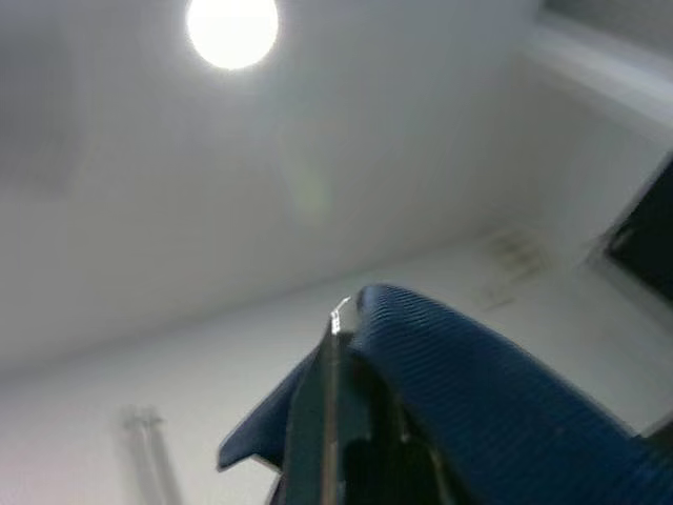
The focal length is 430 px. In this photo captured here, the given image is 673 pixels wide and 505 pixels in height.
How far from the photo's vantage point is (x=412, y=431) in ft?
0.244

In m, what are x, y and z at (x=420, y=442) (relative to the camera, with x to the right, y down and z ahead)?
(0.014, 0.033, 0.074)

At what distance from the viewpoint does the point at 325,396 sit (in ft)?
0.246

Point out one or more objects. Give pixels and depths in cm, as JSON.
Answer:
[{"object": "dark blue cloth", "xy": [493, 400], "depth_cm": 8.5}]

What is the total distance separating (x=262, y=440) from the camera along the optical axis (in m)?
0.105

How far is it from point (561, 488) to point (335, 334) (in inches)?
1.94

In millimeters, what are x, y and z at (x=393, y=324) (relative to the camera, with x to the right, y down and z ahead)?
(12, 16, 96)

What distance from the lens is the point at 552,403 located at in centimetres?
8.5

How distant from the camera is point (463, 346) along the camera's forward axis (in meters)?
0.095

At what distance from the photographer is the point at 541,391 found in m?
0.087

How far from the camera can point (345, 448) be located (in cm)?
6.7

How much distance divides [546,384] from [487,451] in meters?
0.022

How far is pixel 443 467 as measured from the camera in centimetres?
7.2

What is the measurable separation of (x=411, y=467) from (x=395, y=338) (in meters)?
0.028
